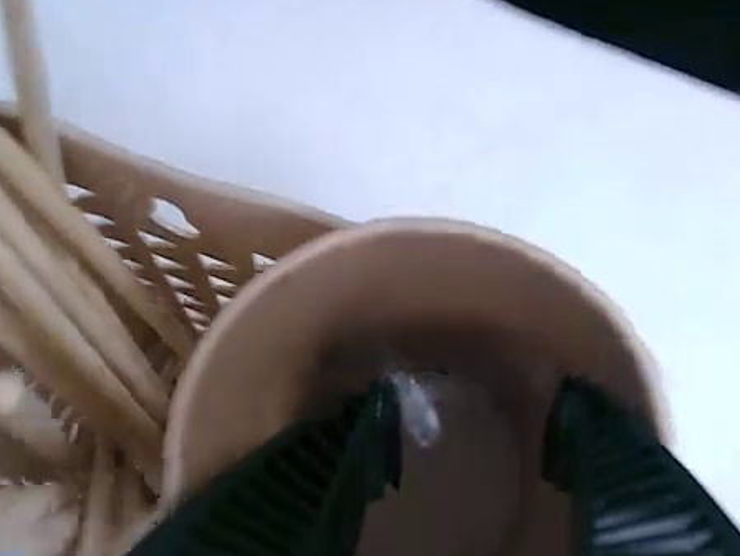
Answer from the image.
Who is nearer to the camera, point column 239, row 536 or point column 583, row 202?
point column 239, row 536
Estimate depth: point column 242, row 47. I need it in centimeters. Digits only.
35.0
Is it point column 500, row 40 or point column 719, row 391 that's closer to the camera?
point column 719, row 391
